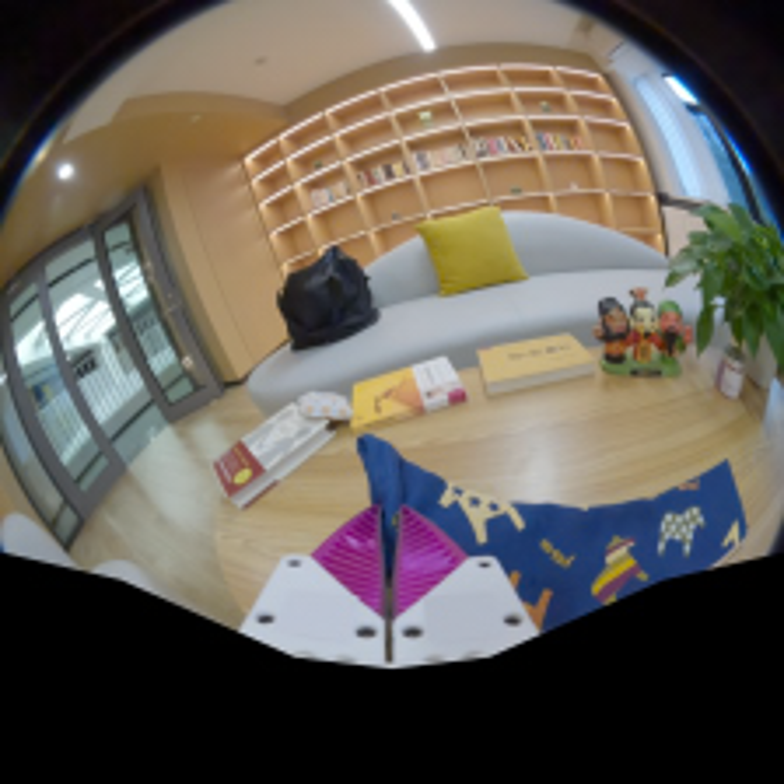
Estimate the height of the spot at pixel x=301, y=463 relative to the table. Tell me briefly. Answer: Its height is 0.0 cm.
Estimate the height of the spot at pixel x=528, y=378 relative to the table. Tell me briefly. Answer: Its height is 2.0 cm.
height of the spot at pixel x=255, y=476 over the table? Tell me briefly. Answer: Its height is 3.6 cm.
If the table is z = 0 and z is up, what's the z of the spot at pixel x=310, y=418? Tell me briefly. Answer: It's 4.4 cm up.
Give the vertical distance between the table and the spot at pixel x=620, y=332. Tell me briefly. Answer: It's 7.6 cm up.
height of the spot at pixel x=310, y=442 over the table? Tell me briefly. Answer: It's 2.5 cm up.
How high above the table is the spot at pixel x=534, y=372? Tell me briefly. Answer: It's 2.7 cm up.
